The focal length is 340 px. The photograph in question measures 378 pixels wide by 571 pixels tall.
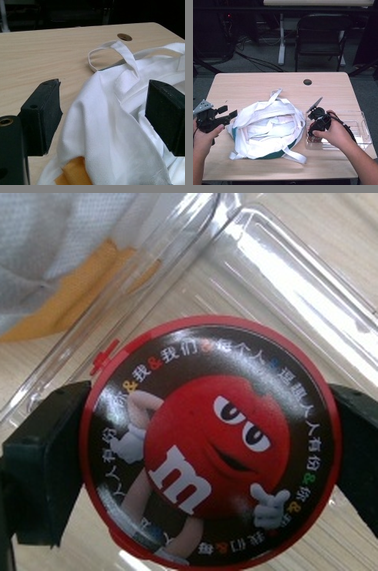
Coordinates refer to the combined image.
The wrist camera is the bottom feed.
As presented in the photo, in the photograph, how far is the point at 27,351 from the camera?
156 mm

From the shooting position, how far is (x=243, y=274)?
0.528ft

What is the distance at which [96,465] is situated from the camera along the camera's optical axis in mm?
69

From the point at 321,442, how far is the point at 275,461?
0.01 m

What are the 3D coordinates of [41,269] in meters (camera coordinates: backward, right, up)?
(-0.063, -0.028, 0.021)

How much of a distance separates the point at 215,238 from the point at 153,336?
0.11 m

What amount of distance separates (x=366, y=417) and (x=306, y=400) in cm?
1.4

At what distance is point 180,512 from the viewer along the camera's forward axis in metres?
0.07

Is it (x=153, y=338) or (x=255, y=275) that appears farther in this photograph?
(x=255, y=275)

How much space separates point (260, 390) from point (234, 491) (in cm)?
2.1

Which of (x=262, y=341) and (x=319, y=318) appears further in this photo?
(x=319, y=318)

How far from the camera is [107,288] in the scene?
0.14 m

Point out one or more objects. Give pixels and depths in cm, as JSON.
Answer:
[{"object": "red candy tin", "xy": [210, 448], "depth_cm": 6.9}]

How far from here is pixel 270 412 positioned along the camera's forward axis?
0.226 feet

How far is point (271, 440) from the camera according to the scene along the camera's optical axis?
0.07 m

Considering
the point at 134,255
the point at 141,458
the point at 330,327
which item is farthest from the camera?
the point at 330,327

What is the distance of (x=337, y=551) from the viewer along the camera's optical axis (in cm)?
17.5

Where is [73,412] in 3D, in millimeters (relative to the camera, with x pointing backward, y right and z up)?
(-74, -25, -7)
